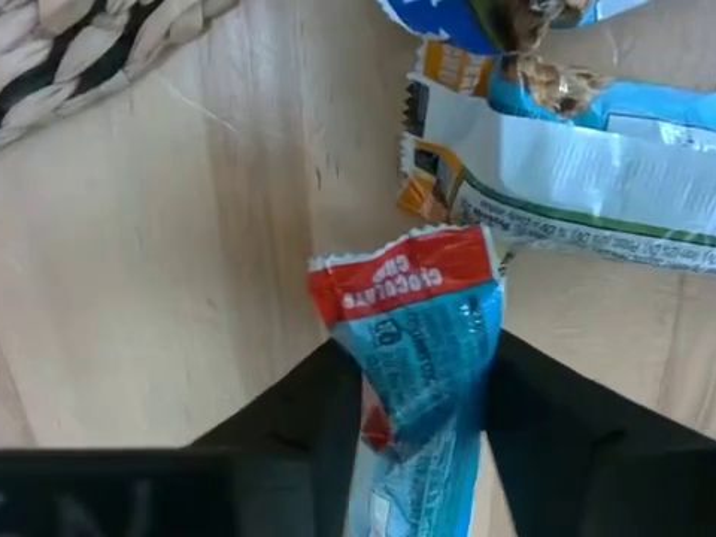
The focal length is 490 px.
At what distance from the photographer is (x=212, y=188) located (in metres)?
0.098

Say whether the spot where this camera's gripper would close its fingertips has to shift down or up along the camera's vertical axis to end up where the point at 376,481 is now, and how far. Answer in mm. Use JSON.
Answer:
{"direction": "down", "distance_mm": 22}

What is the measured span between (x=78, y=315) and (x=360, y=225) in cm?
6.5

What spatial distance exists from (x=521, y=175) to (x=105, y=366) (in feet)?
0.325

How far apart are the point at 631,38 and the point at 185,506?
102mm

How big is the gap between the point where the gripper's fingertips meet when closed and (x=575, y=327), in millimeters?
35

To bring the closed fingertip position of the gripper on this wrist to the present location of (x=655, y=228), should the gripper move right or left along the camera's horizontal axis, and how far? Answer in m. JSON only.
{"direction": "right", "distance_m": 0.035}

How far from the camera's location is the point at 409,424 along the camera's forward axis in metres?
0.087

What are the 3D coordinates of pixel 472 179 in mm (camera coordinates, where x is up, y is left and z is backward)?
(15, -19, -80)

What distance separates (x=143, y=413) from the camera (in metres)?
0.119

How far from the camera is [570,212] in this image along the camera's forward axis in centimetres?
7.9

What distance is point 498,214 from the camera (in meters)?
0.082

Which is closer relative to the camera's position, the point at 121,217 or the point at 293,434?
the point at 293,434

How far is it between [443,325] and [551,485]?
0.094 ft

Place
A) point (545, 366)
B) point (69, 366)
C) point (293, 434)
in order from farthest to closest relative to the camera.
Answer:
point (69, 366)
point (545, 366)
point (293, 434)

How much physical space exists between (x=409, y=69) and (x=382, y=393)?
2.32 inches

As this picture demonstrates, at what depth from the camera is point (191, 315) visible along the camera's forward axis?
10.9cm

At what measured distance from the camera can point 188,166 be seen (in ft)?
0.316

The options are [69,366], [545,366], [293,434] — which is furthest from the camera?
[69,366]

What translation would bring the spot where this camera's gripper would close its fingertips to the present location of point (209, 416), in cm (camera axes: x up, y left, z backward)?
(-1.8, 5.1, -1.0)

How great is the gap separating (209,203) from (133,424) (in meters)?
0.060

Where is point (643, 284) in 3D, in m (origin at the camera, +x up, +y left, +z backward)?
(-0.004, -0.064, -0.106)

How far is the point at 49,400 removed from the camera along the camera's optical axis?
117 millimetres

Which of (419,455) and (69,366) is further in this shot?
(69,366)

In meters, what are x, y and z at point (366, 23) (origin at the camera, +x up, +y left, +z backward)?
(0.044, -0.002, -0.086)

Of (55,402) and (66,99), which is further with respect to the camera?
(55,402)

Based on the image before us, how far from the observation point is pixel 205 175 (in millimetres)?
97
